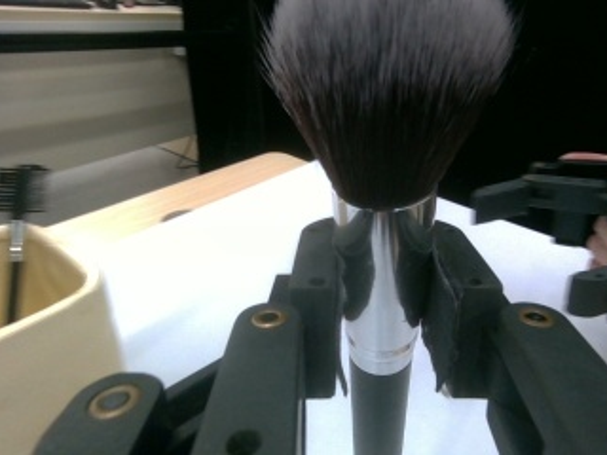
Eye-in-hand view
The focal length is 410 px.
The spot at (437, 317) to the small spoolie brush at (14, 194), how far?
They're about 8.6 in apart.
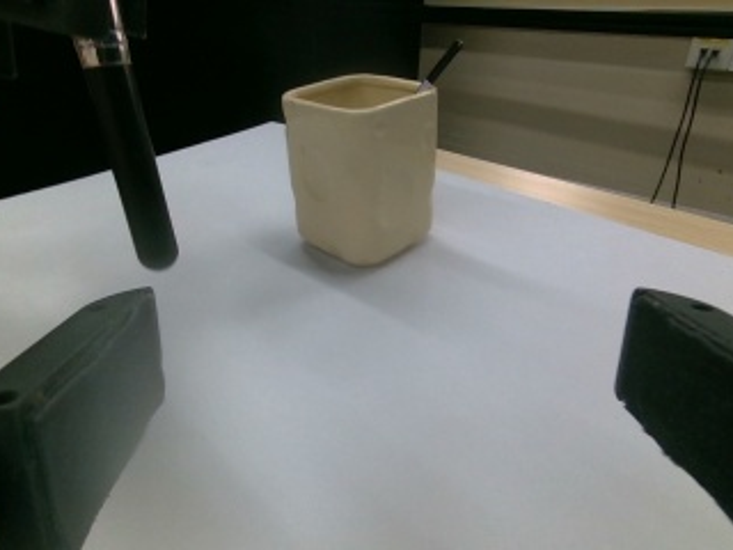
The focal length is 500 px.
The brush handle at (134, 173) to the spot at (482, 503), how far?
They're about 7.1 in apart.
